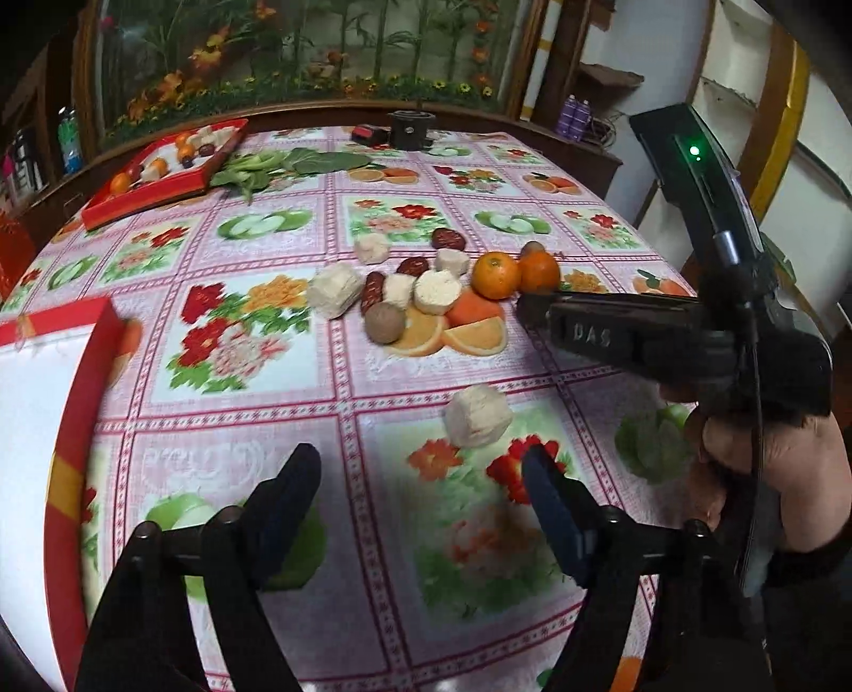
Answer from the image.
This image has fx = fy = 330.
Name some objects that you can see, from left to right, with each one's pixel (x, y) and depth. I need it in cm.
1. green leafy vegetable: [251, 173]; 26.3 cm
2. white beige chunk: [332, 291]; 14.5 cm
3. white beige chunk: [371, 248]; 18.5 cm
4. dried red date: [371, 294]; 15.6 cm
5. white beige chunk: [398, 288]; 15.2 cm
6. dried red date: [415, 266]; 17.6 cm
7. white beige chunk: [435, 292]; 16.7 cm
8. dried red date: [441, 237]; 20.4 cm
9. white beige chunk: [456, 262]; 18.7 cm
10. white beige chunk: [476, 415]; 11.4 cm
11. purple bottle: [566, 115]; 89.8 cm
12. purple bottle: [582, 114]; 86.4 cm
13. green leafy vegetable: [652, 445]; 13.9 cm

